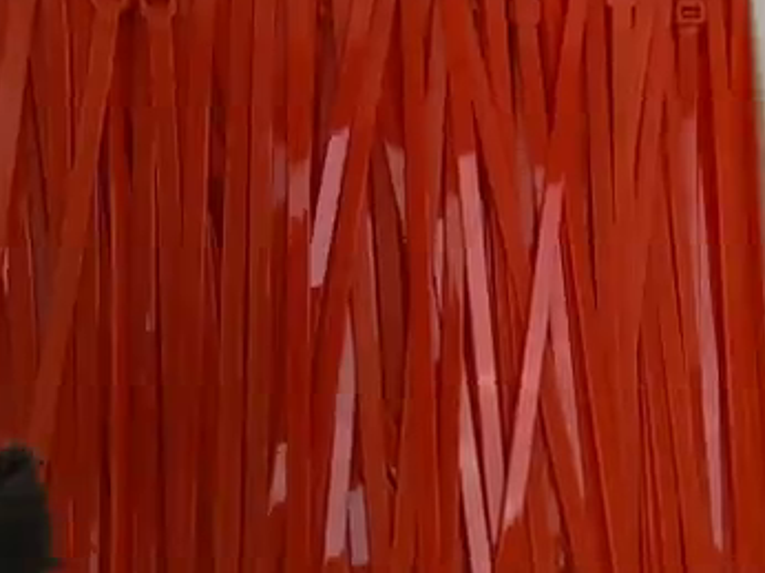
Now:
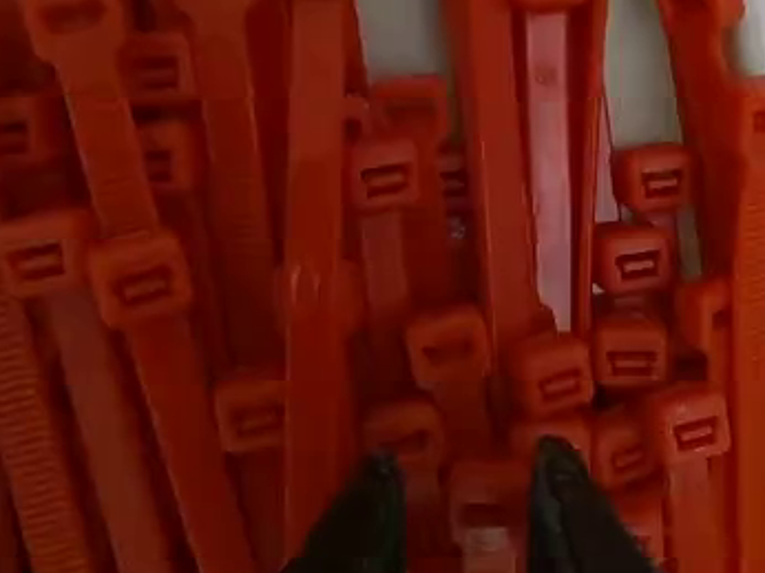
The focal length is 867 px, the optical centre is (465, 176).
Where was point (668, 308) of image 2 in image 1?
out of view
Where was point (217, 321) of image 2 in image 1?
out of view
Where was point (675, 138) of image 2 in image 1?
out of view
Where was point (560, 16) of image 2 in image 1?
out of view
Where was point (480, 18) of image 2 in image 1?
out of view
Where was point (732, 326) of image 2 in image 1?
out of view
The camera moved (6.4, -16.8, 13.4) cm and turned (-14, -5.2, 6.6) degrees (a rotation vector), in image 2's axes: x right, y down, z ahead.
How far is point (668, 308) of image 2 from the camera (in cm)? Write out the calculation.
Match in image 1: out of view, so can't triangulate
Depth by eye ≈ 11.2 cm
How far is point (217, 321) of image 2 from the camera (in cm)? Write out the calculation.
Match in image 1: out of view, so can't triangulate
Depth by eye ≈ 9.8 cm
